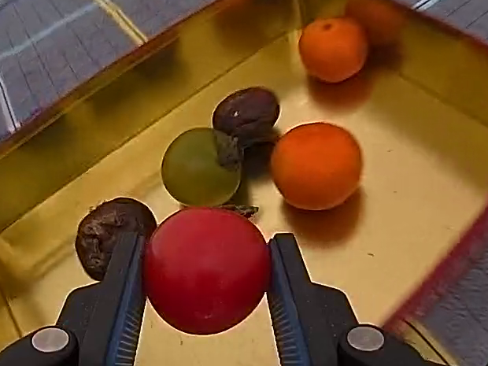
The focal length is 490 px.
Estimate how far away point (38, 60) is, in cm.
36.2
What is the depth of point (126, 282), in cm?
9.3
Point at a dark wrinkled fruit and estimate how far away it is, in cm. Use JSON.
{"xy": [109, 219], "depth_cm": 20.2}
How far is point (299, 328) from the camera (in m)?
0.08
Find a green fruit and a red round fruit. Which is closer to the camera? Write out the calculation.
Green fruit: pixel (201, 169), depth ≈ 20.7 cm
Red round fruit: pixel (205, 264), depth ≈ 10.0 cm
Comparison: 10.0 < 20.7
Closer to the camera: red round fruit
